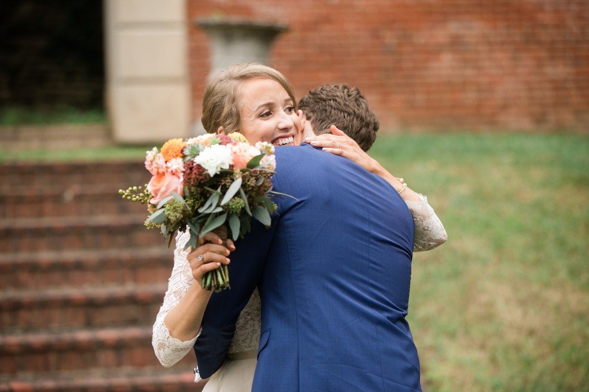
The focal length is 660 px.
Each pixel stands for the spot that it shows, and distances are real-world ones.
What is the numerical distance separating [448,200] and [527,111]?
3.97 meters

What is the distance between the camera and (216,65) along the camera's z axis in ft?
25.0

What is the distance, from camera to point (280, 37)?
30.4 feet

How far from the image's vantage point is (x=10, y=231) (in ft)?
17.9

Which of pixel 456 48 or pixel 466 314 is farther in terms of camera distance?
pixel 456 48

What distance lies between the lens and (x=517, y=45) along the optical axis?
950 centimetres

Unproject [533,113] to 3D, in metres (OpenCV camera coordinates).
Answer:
(3.49, -1.21, 9.62)

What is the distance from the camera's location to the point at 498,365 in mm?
4297

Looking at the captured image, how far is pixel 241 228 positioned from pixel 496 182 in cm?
573

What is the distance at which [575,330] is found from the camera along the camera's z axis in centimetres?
458

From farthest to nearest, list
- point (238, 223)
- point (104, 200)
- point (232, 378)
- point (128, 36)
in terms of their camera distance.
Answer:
point (128, 36), point (104, 200), point (232, 378), point (238, 223)

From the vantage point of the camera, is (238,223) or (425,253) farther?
(425,253)

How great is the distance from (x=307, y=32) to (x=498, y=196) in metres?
3.99

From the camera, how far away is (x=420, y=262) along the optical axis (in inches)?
212

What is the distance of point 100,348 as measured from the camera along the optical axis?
4.54m

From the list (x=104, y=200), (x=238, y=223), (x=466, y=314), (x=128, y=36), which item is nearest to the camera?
(x=238, y=223)

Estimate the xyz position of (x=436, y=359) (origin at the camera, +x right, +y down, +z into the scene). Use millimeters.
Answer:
(943, 1085, 4389)

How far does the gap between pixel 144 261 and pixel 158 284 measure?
0.70 ft

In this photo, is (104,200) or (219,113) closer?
(219,113)

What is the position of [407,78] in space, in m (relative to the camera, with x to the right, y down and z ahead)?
(1.62, -1.68, 9.43)

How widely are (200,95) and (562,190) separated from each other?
16.4 feet

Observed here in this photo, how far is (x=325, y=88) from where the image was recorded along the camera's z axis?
2.04 m

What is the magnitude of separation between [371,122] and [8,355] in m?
3.53
